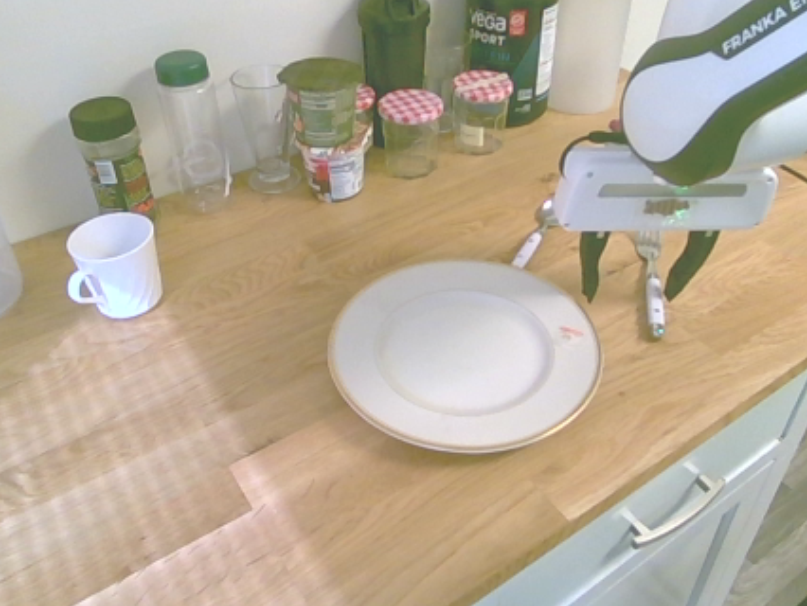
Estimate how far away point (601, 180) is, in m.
0.65
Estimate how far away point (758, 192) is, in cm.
66.7
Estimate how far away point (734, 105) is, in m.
0.44
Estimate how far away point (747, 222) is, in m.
0.69
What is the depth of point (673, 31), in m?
0.57
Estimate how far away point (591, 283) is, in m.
0.74
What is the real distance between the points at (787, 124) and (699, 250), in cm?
25.5
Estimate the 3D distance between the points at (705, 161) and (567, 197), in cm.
19.4
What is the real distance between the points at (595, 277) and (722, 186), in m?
0.14
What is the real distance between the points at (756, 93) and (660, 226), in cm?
26.8
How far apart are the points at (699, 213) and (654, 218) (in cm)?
4.2
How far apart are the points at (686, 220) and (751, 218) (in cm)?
6.1
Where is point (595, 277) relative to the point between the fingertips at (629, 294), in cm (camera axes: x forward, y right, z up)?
-3.2, -4.4, 1.9
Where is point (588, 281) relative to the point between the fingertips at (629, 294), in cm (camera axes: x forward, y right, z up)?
-2.9, -5.0, 1.5
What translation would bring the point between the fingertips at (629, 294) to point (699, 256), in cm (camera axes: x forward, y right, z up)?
-4.2, 5.5, 3.9
